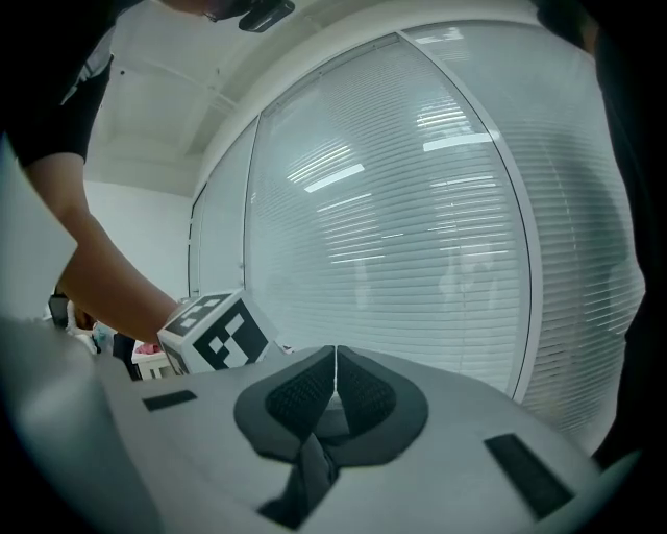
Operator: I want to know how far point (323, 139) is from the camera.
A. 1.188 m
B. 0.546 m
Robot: B
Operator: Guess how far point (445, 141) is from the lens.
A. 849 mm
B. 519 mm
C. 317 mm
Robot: C
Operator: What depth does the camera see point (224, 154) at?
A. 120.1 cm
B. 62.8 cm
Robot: A
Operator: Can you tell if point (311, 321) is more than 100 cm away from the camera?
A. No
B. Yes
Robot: A
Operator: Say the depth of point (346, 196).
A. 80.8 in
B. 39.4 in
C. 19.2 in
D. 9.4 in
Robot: C
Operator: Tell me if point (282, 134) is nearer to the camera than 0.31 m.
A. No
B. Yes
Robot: A
